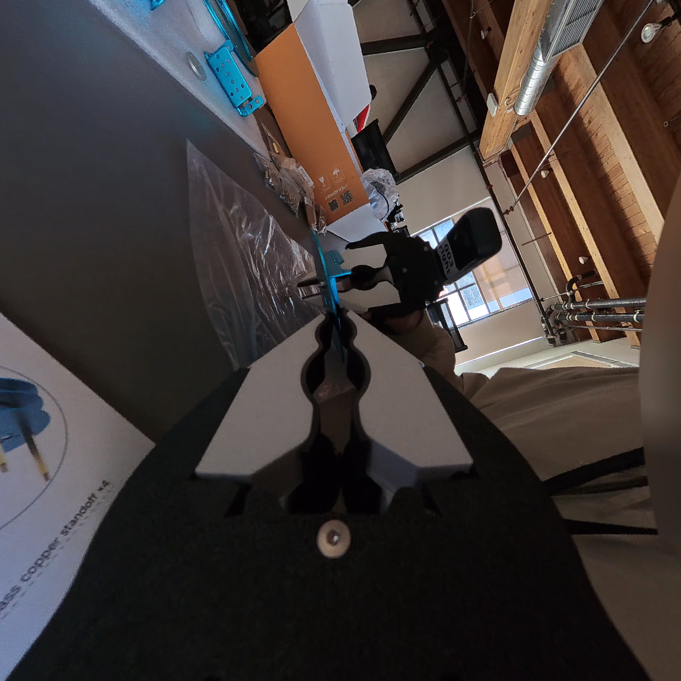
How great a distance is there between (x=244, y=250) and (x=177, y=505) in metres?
0.195

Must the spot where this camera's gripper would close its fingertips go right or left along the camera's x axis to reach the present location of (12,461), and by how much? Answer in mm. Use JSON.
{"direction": "left", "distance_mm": 89}

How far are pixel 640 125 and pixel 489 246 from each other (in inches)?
167.12

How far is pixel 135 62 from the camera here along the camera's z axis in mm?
190

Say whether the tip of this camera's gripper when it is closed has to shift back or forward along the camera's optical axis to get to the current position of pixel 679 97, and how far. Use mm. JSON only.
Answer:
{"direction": "forward", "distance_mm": 2377}

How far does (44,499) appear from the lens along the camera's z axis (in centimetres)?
8.0

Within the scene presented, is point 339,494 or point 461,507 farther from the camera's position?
point 339,494

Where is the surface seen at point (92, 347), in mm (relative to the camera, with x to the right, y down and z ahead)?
(-92, 2, 106)

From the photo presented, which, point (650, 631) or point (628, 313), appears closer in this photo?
point (650, 631)

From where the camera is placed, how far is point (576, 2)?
2.339 meters

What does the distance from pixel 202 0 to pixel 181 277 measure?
1.133ft

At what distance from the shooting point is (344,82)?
71.6cm

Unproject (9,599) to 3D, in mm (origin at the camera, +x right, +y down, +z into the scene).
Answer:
(-80, 63, 69)

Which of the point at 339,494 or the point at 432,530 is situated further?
the point at 339,494

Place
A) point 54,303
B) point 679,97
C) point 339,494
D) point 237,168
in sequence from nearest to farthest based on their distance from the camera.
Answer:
point 54,303 → point 339,494 → point 237,168 → point 679,97

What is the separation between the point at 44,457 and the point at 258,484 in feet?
0.236

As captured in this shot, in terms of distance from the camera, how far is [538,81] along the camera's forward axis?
127.70 inches

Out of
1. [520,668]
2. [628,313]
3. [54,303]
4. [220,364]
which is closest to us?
[520,668]

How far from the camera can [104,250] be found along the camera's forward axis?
0.404 ft

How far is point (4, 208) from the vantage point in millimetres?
97

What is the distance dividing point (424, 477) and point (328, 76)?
2.883 ft

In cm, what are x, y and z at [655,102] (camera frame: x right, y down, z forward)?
(302.7, -228.2, 274.1)

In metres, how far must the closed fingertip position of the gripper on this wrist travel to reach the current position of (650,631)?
0.265

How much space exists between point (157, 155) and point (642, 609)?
1.361ft

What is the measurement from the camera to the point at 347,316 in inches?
4.94

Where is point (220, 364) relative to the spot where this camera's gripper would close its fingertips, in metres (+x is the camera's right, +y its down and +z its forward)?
(-0.067, 0.028, 0.007)

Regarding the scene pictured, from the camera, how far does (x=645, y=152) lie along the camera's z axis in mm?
2775
